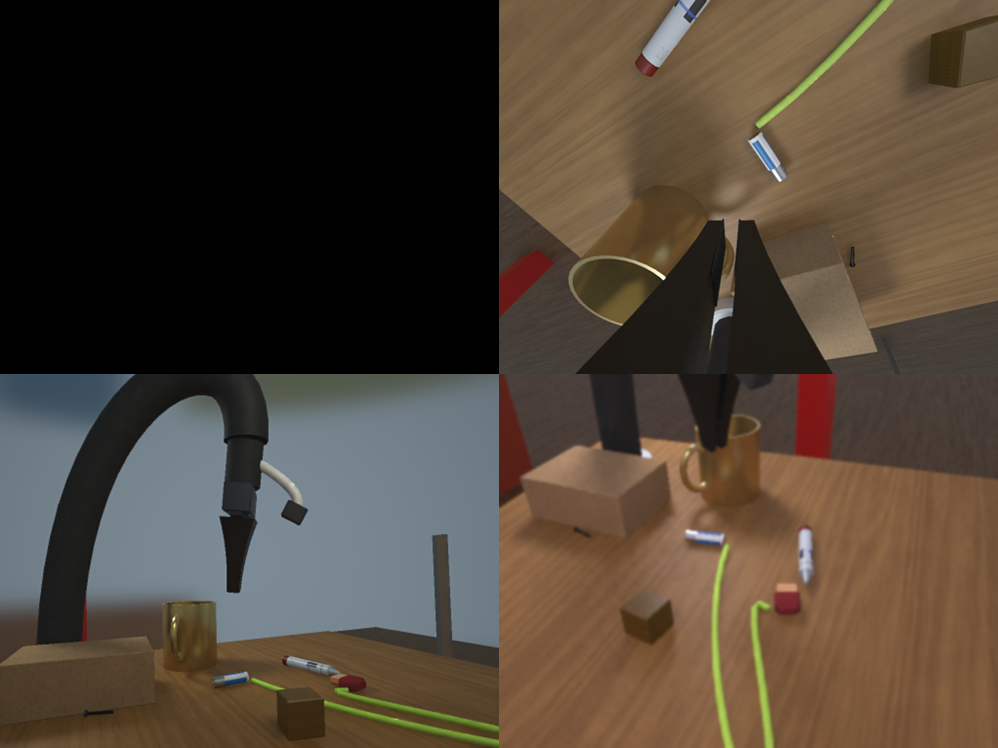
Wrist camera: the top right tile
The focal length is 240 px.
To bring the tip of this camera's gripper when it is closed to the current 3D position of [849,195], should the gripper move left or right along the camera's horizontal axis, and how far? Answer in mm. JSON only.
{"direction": "right", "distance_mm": 114}

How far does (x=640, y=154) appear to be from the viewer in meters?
0.24

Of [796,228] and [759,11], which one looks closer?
[759,11]

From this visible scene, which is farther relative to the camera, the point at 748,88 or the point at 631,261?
the point at 748,88

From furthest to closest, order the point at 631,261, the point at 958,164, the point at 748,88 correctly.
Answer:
the point at 958,164 → the point at 748,88 → the point at 631,261

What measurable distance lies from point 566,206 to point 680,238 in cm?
17.2

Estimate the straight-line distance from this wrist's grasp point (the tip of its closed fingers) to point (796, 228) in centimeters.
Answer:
16.5

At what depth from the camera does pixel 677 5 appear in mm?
165

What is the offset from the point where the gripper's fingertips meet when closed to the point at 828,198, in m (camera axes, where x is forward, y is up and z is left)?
(0.128, 0.012, -0.093)

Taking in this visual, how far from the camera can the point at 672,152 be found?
23.6 centimetres

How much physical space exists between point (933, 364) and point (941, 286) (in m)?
2.47

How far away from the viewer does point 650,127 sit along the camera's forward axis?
0.735 feet

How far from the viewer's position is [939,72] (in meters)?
0.17

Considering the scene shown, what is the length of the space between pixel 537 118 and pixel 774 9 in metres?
0.24

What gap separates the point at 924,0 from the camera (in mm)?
166

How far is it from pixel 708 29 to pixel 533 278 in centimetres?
199.2

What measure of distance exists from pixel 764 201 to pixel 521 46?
0.25 metres

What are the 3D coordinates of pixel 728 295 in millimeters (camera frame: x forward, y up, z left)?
(339, -157, 30)

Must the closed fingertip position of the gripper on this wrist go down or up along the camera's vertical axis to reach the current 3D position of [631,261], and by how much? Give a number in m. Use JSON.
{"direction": "down", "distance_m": 0.028}

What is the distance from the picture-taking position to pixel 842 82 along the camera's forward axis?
19.5 centimetres

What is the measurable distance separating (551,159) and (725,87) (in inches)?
7.93

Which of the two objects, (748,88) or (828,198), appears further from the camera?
(828,198)

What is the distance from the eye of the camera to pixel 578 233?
0.981ft

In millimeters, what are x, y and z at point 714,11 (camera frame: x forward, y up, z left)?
(177, 132, 26)

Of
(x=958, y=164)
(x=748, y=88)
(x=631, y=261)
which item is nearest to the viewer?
(x=631, y=261)

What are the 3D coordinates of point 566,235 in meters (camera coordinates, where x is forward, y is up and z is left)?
(0.302, -0.062, 0.233)

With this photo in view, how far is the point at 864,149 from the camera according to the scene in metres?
0.22
